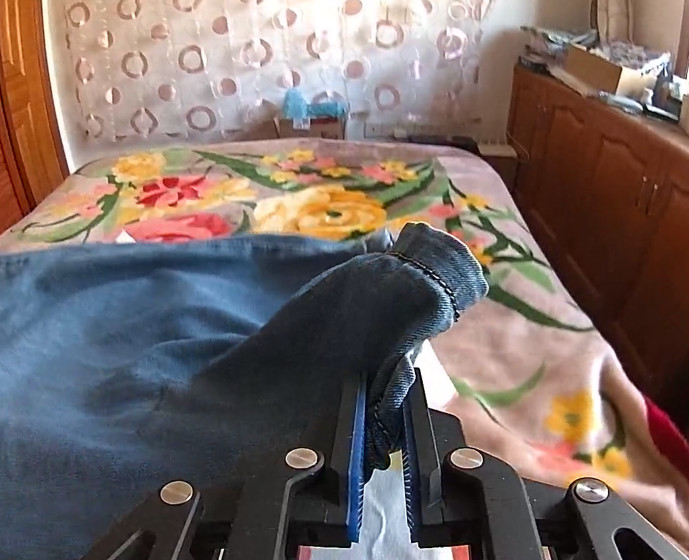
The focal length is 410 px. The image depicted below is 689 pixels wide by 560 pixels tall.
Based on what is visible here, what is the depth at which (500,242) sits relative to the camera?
834 millimetres

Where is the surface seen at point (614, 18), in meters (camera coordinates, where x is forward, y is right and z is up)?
(1.156, 1.060, 1.066)

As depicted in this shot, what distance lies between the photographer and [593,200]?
3.919 ft

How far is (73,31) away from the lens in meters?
1.432

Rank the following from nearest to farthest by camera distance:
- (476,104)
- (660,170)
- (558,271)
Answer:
(660,170)
(558,271)
(476,104)

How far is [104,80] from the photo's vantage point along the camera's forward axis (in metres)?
1.618

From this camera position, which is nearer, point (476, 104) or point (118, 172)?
point (118, 172)

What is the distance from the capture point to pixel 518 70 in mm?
1597

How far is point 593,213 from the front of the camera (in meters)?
1.197

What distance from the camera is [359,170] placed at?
3.754 ft

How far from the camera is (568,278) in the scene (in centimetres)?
138.0

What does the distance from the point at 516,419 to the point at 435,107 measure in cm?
160.8

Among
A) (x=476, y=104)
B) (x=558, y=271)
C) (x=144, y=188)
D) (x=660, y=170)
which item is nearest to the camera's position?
(x=660, y=170)

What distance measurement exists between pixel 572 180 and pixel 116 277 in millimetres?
1471

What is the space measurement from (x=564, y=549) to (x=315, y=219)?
89.5cm

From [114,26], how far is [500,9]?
5.830 ft

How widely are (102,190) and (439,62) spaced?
1.444 m

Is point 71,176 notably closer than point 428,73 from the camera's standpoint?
Yes

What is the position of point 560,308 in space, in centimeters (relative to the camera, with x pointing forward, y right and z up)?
(64.5, 37.1, -4.9)

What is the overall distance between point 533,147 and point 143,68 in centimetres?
181.0

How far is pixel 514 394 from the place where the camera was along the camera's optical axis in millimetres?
515

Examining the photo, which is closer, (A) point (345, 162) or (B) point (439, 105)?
(A) point (345, 162)

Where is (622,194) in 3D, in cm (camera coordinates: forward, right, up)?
(103.4, 83.7, 26.4)
